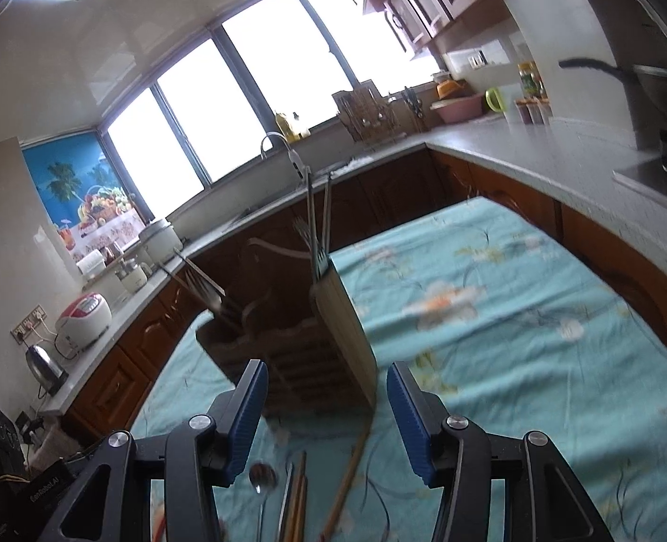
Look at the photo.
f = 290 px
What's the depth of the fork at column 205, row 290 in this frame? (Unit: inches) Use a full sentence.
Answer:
The distance from the camera to the fork at column 205, row 290 is 11.3 inches.
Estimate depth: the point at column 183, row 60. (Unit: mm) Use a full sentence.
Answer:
The point at column 183, row 60 appears at a camera distance of 1453 millimetres.
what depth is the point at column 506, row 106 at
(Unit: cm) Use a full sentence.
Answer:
Looking through the camera, the point at column 506, row 106 is about 79.8 centimetres away.
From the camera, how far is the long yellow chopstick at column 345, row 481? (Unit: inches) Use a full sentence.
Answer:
In this image, the depth of the long yellow chopstick at column 345, row 481 is roughly 7.5 inches.
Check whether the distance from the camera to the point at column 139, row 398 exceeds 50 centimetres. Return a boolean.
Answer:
True
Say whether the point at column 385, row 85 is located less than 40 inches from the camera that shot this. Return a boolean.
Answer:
False
